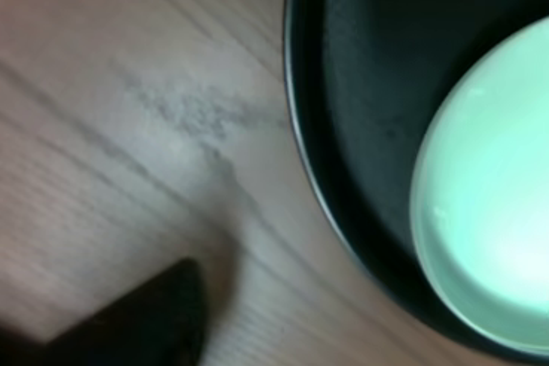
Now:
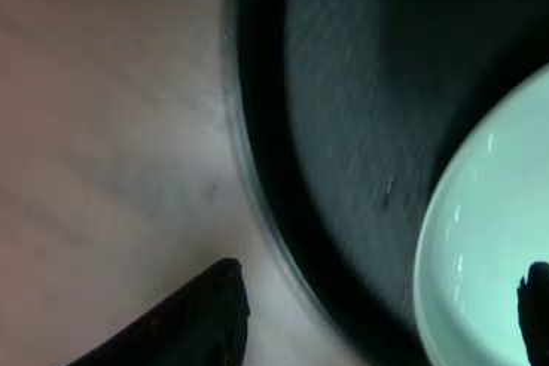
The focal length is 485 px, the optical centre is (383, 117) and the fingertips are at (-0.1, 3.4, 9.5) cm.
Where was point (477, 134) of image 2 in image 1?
[463, 88]
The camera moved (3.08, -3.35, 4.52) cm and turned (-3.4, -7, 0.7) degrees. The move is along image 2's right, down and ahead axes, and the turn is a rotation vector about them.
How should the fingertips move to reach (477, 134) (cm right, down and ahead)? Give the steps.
In image 1: (463, 88)
Lens distortion: small
Without the rotation = (463, 88) rotated by (3.4, 7, -0.7) degrees = (526, 56)
Shift in y = 56 - 134 = -78 px
Pixels from centre = 56 - 117 = -61 px
Depth = (focal length * move down - pixels from centre * move ahead) / shift = (485 * (-3.35) - (-61) * 4.52) / (-78) = (-1624.75 - (-275.72)) / (-78) = -1349.03 / (-78) = 17.3 cm
Right of the camera = (x - centre x) * depth / focal length = (477 - 383) * 17.3 / 485 = 3.4 cm
Down from the camera = (y - centre y) * depth / focal length = (134 - 117) * 17.3 / 485 = 0.6 cm
Offset = (right, down, depth) - fingertips = (3.4, 0.6, 17.3) - (-0.1, 3.4, 9.5) = (3.5, -2.8, 7.8) cm
Would closing now pinch that exact spot? no
